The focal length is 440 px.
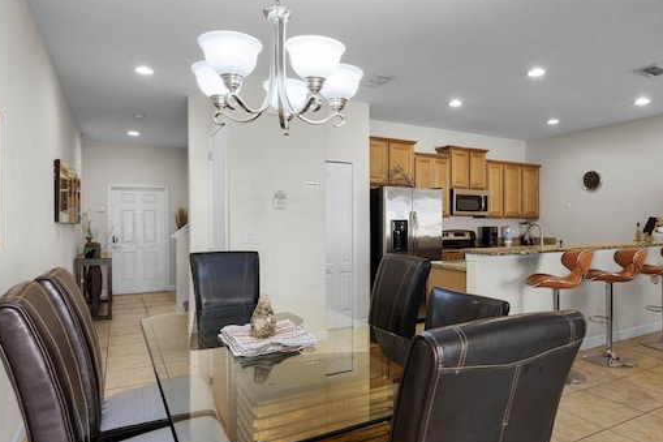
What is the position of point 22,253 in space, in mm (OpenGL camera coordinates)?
(-1798, -190, -2690)

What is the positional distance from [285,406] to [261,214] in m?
3.06

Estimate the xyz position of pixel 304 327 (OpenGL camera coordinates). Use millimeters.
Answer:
(-146, -588, -2424)

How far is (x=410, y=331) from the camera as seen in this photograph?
239cm

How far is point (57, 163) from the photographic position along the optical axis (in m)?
3.93

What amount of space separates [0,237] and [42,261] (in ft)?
4.26

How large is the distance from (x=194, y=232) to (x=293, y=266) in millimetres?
1229

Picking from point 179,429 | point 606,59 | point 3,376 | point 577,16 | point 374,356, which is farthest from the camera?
point 606,59

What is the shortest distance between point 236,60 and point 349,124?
3.29 m

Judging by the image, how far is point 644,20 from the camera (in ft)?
9.39

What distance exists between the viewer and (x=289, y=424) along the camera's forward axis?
50.7 inches

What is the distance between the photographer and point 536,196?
717 centimetres

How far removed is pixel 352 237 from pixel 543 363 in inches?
171

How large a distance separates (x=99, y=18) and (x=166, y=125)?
11.1 ft

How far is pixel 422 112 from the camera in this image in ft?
18.1

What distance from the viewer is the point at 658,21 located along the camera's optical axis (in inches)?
113

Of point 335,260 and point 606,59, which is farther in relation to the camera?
point 335,260

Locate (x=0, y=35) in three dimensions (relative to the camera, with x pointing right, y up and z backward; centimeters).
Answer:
(-160, 90, -224)

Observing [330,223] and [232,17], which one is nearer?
[232,17]

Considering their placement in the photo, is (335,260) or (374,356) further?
(335,260)

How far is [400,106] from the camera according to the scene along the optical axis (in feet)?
17.1

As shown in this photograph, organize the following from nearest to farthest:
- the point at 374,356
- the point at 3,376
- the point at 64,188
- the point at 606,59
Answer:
the point at 374,356 < the point at 3,376 < the point at 606,59 < the point at 64,188

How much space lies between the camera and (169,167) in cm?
816
